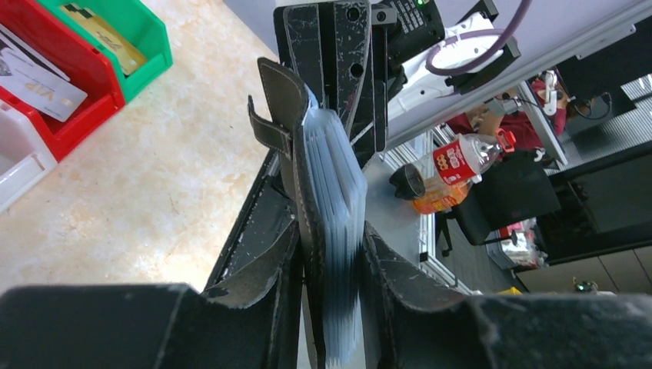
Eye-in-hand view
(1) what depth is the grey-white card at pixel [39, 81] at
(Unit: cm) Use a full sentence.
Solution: Seen from the camera, the grey-white card at pixel [39, 81] lies at a depth of 38.2cm.
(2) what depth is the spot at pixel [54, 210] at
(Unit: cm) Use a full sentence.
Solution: Seen from the camera, the spot at pixel [54, 210] lies at a depth of 37.0cm.
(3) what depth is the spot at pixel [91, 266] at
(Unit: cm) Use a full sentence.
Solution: Seen from the camera, the spot at pixel [91, 266] lies at a depth of 37.5cm.
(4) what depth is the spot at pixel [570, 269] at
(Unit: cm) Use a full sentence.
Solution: Seen from the camera, the spot at pixel [570, 269] lies at a depth of 404.4cm.
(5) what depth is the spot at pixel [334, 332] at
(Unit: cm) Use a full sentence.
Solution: Seen from the camera, the spot at pixel [334, 332] lies at a depth of 11.1cm.
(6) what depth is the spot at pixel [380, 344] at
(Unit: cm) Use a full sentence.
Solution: Seen from the camera, the spot at pixel [380, 344] lies at a depth of 8.0cm.
